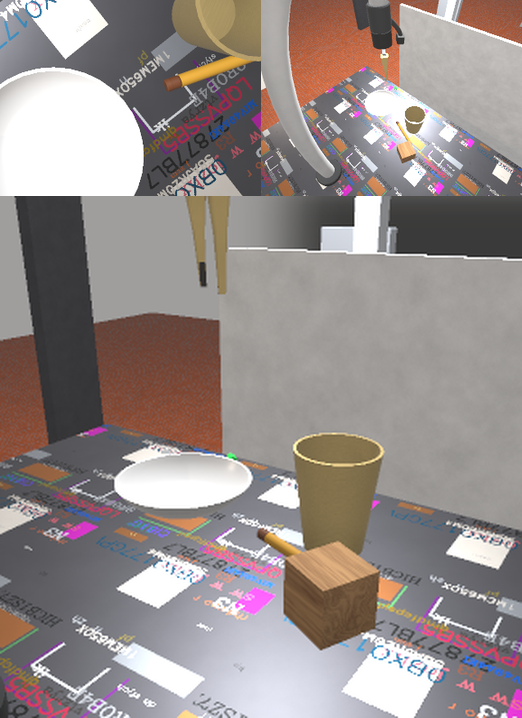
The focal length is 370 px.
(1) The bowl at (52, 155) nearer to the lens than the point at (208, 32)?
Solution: nope
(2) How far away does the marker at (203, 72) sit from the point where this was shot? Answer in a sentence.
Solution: It's roughly 35.4 cm from the lens.
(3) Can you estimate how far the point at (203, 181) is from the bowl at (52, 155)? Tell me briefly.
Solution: Best guess: 15.0 cm.
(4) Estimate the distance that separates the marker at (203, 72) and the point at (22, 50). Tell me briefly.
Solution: Approximately 16.9 cm.
